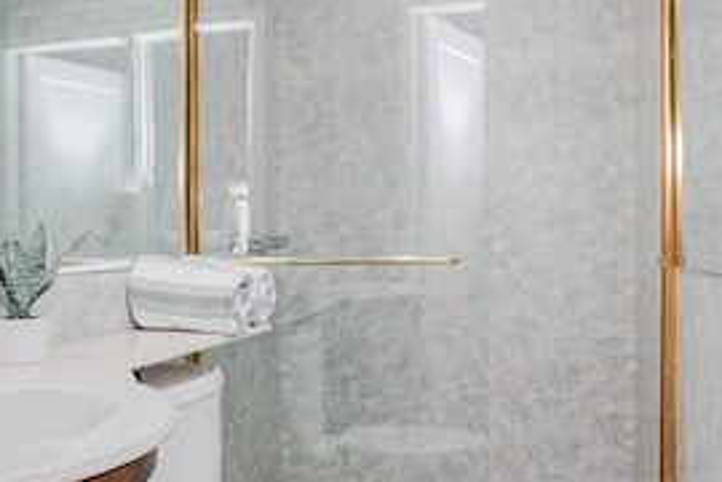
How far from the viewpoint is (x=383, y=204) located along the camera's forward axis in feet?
7.41

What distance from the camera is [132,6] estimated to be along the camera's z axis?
2.01 m

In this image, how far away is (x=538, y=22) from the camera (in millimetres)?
2846

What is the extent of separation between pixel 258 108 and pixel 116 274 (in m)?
0.70

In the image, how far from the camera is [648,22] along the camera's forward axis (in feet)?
8.25

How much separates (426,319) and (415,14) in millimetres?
830

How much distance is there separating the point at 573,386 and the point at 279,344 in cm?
107

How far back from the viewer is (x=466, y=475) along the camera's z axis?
2.35 metres

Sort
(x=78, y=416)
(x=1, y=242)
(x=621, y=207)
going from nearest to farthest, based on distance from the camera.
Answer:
(x=78, y=416) < (x=1, y=242) < (x=621, y=207)

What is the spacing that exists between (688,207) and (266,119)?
1108mm

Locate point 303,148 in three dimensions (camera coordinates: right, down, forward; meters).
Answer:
(-0.17, -0.26, 2.29)

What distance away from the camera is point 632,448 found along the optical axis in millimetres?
2828

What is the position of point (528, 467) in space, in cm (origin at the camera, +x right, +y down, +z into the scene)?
(55, 76, 286)

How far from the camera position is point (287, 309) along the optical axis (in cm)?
233

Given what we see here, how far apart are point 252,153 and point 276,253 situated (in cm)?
29

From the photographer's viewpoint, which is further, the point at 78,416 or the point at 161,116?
the point at 161,116

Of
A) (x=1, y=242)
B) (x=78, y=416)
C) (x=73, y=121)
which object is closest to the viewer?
(x=78, y=416)

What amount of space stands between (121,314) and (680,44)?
1.48 meters

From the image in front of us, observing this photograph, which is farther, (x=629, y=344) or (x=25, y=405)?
(x=629, y=344)

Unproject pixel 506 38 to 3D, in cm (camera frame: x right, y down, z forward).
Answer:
(47, -68, 281)

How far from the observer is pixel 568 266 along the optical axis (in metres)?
2.84

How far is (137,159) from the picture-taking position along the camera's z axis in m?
2.02

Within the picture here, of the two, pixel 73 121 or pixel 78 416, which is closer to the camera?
pixel 78 416
